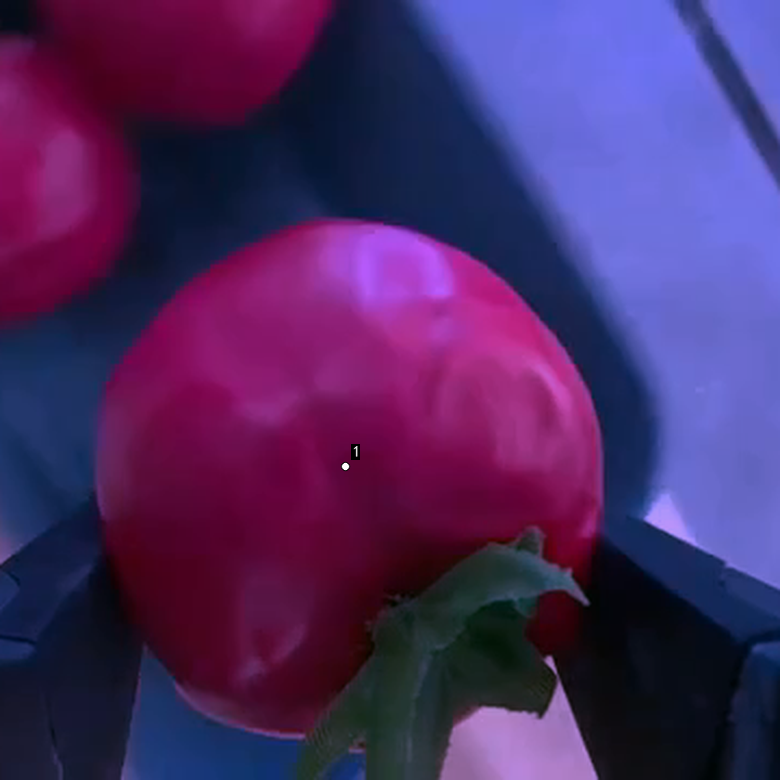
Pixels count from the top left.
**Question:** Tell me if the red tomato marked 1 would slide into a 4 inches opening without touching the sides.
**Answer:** yes

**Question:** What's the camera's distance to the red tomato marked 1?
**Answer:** about 2.8 inches

